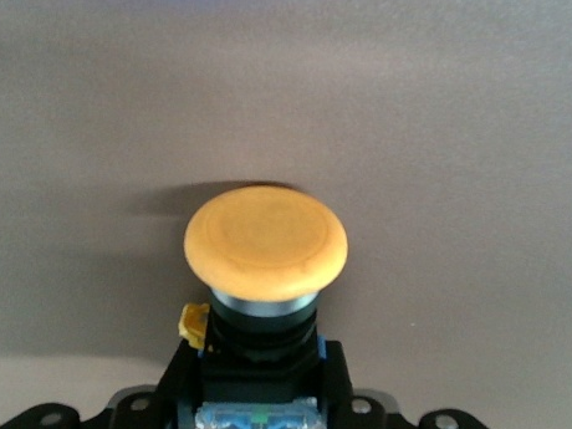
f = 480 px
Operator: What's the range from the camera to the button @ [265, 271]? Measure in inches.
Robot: 4.3 inches
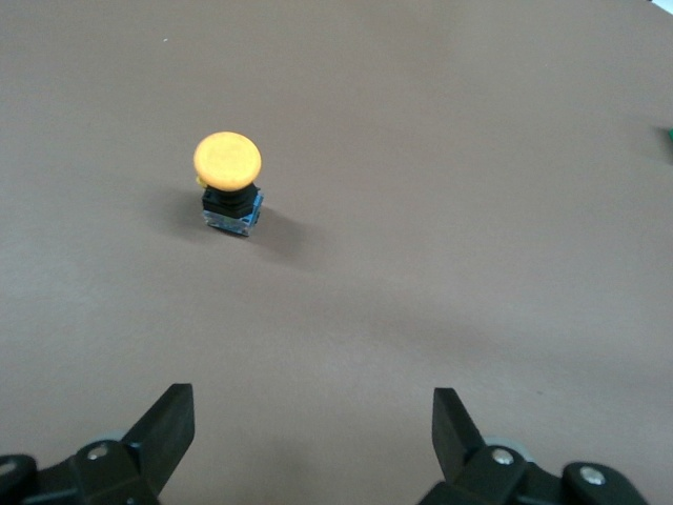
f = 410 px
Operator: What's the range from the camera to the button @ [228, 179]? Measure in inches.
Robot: 9.2 inches
